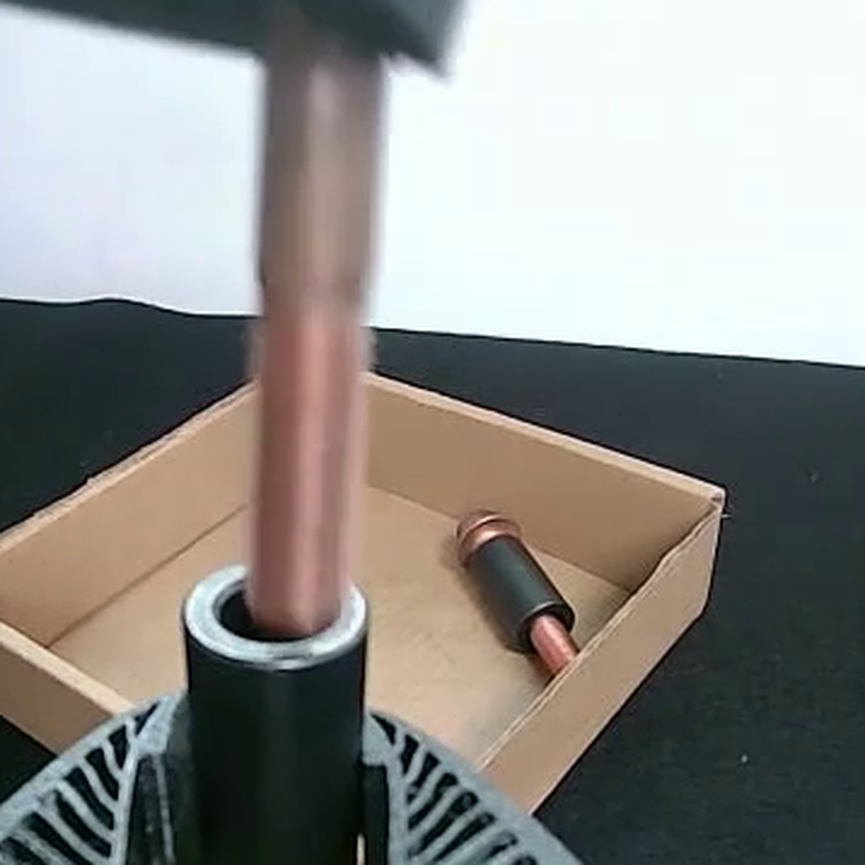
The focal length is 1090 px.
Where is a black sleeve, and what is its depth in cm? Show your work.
Location: (271, 728)
Endpoints: (190, 739), (362, 744)
Span in the image = √((362 - 190)² + (744 - 739)²) = 172 px
True span ≈ 1.8 cm
Distance = focal length × true span / span in the image = 1090 × 1.8 / 172 = 11.4 cm
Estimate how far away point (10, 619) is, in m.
0.33
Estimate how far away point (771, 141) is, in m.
0.45
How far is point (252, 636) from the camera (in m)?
0.12
